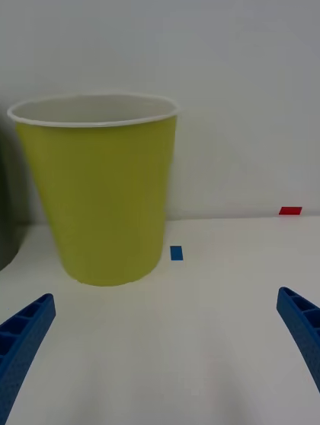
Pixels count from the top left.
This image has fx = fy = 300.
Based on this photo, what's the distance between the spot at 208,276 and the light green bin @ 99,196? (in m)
0.206 meters
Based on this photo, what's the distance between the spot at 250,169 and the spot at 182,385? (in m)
0.380 meters
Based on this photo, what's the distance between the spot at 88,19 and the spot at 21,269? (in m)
0.366 meters
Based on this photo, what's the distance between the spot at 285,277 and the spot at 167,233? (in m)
0.209 meters
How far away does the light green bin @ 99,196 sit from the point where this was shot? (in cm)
33.9 centimeters
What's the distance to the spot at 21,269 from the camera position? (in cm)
45.0 centimeters
